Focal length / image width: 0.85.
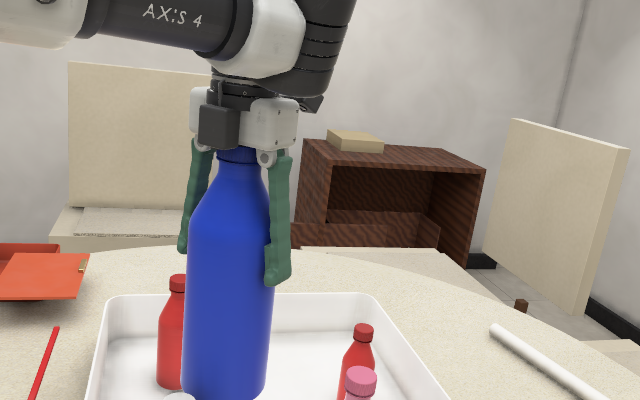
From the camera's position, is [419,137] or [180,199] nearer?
[180,199]

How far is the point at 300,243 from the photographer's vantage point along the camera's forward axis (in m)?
2.479

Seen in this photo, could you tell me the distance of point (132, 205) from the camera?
216.5 centimetres

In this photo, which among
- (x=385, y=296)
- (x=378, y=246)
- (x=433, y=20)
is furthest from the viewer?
(x=433, y=20)

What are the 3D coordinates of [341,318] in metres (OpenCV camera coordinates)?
(0.040, 0.220, 1.009)

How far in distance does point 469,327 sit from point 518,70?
249.3 centimetres

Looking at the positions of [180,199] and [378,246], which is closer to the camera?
[180,199]

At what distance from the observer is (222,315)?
0.523 m

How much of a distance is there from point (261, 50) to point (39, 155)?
104.76 inches

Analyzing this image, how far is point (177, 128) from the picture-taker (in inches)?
83.46

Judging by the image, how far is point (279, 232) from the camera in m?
0.508

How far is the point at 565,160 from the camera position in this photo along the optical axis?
178.8cm

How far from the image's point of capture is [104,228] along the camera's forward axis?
1933 mm

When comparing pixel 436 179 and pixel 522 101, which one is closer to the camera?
pixel 436 179

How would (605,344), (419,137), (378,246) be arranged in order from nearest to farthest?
(605,344), (378,246), (419,137)

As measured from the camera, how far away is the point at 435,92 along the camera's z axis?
3.117 metres

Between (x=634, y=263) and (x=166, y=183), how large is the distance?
234.8 cm

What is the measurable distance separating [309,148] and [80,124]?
1.073 meters

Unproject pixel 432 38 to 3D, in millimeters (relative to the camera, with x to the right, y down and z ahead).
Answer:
(624, -896, 3014)

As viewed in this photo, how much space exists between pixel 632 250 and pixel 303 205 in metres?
1.715

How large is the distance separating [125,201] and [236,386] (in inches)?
69.04

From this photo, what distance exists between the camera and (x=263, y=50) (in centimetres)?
37.4

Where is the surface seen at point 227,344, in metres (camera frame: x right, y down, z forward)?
(-0.091, 0.142, 0.532)
